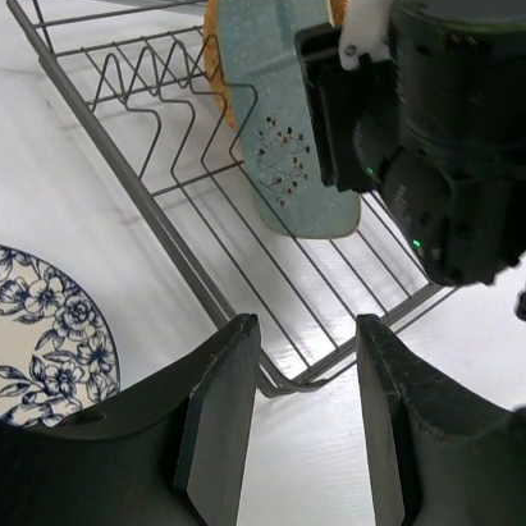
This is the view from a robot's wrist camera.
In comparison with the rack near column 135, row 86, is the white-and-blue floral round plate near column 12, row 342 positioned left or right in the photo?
Left
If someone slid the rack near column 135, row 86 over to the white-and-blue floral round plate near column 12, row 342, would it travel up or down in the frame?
Down
